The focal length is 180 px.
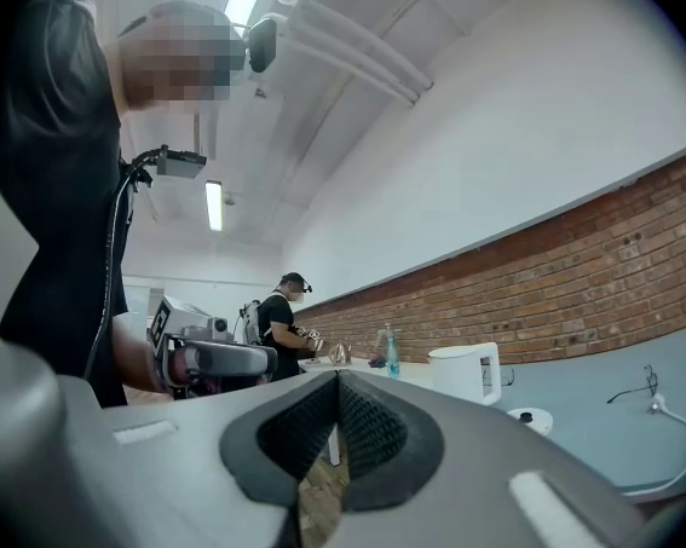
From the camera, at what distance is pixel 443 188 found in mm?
997

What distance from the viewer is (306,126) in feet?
5.448

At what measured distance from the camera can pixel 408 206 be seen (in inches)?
48.46

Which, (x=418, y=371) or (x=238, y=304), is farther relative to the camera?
(x=238, y=304)

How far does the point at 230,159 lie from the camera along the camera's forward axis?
4.965ft

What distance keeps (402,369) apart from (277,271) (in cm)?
355.1

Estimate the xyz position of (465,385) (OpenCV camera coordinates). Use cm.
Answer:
(30.8, 27.6, 36.2)

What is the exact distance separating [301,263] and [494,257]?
2629 mm

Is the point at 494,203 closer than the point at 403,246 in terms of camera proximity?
Yes

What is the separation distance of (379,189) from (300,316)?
2.583 m

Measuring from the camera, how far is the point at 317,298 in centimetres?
237.5

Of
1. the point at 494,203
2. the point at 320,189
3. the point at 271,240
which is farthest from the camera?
the point at 271,240

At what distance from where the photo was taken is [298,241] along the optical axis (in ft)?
10.593

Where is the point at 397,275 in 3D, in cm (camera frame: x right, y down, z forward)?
(40.7, 0.7, 133.0)

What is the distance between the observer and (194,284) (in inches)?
121.42

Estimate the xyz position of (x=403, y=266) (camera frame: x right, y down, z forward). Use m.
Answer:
(0.424, -0.053, 1.243)

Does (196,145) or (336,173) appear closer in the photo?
(196,145)

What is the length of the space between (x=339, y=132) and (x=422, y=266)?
5.623 ft

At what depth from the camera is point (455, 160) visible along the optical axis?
0.921 m

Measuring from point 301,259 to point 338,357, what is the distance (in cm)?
192.7

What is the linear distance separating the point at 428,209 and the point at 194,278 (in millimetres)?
4135

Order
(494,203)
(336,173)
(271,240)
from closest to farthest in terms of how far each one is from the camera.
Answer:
(494,203) < (336,173) < (271,240)

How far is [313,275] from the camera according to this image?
8.314 feet
